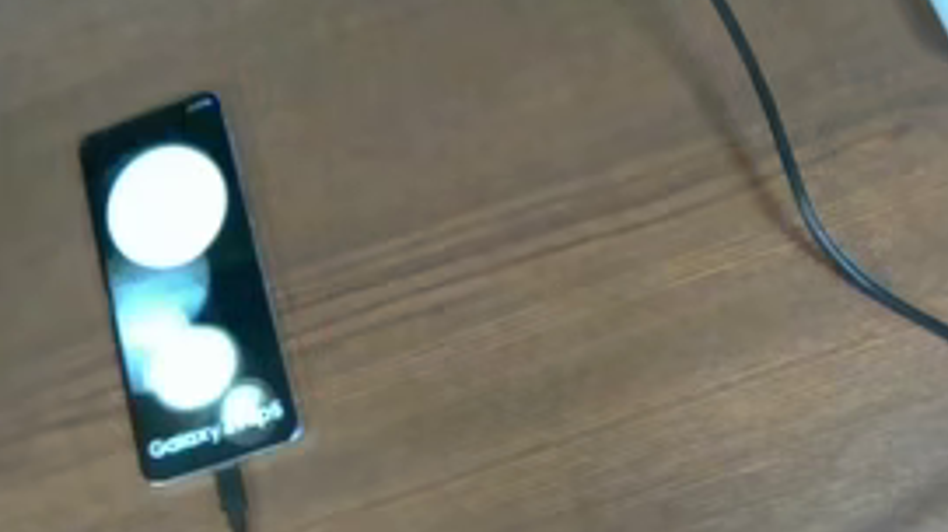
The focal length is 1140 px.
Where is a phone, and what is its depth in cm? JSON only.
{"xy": [176, 243], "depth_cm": 50.0}
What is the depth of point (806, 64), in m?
0.469
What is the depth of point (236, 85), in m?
0.524
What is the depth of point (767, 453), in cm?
42.8
